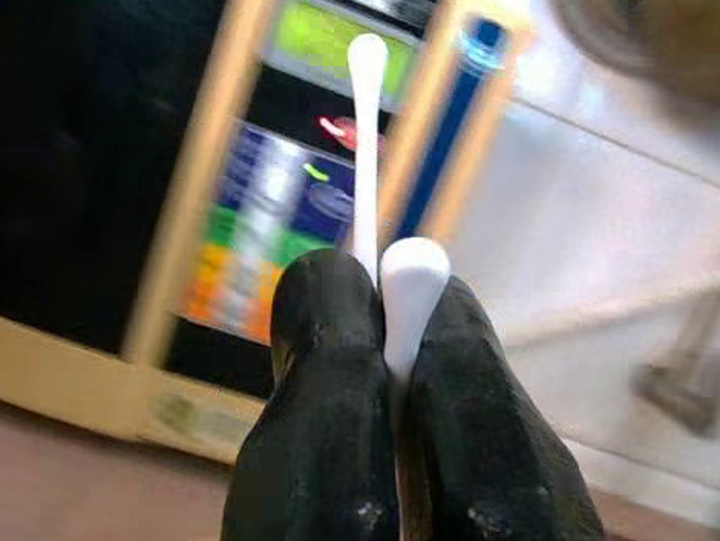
quick q: the point at column 115, row 26 under 0.1 m from the cam? Return a boolean.
False

quick q: the point at column 630, row 39 under 0.2 m from the cam? Return a boolean.
False

quick q: the point at column 562, row 227 under 0.3 m from the cam? Return a boolean.
False

quick q: the point at column 550, row 212 under 0.22 m from the cam? Return a boolean.
False

quick q: the point at column 441, row 95 under 0.6 m from the cam? Return a boolean.
True

quick q: the point at column 190, row 347 under 0.2 m from the cam? Return a boolean.
False

Please compute the straight-line distance between the point at column 115, row 26 and the point at column 550, row 212.
Approx. 0.335 m.

